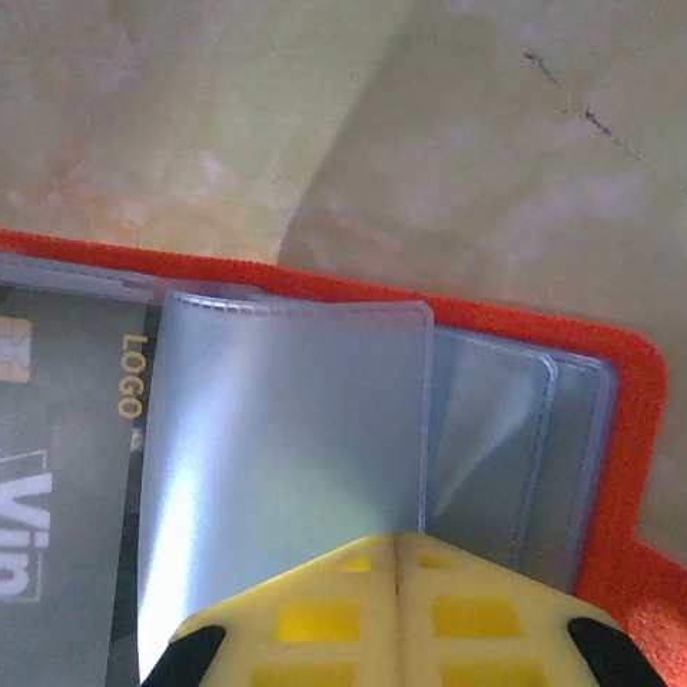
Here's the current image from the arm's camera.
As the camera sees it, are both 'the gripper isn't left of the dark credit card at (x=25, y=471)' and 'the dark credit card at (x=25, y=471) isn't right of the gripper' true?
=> yes
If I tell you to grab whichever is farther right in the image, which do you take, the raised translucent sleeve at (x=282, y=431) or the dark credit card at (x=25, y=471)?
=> the raised translucent sleeve
